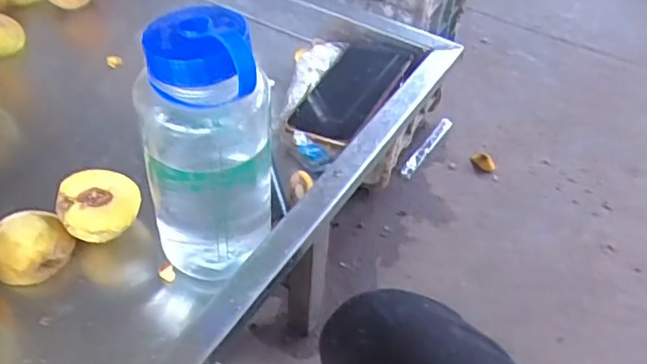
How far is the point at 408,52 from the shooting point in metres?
0.665

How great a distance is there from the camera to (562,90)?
1354 mm

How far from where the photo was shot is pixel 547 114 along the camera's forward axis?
1266 mm

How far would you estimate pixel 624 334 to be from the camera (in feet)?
3.071

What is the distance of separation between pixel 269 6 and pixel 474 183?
1.885ft

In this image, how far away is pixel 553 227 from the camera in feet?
3.554

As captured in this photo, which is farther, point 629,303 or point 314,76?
point 629,303

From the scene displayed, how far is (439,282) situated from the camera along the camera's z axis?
1.001 m

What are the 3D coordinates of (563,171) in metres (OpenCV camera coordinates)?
(0.463, -0.021, 1.169)

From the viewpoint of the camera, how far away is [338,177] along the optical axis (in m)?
0.510

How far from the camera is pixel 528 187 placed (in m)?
1.138

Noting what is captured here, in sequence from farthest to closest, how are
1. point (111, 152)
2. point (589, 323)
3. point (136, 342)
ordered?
point (589, 323)
point (111, 152)
point (136, 342)

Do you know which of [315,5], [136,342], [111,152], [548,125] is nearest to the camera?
[136,342]

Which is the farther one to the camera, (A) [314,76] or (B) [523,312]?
(B) [523,312]

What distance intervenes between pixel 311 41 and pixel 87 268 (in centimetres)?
37.8

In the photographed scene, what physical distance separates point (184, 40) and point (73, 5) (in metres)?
0.476

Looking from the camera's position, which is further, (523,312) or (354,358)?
(523,312)

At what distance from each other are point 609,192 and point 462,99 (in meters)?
0.343

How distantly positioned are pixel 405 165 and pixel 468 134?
165 millimetres

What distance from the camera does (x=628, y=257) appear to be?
3.416 feet

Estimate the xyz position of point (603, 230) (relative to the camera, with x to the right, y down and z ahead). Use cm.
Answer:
(49.9, 8.6, 108.2)

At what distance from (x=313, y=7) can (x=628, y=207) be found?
0.745 meters

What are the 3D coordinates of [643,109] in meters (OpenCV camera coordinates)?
(0.708, -0.161, 1.344)
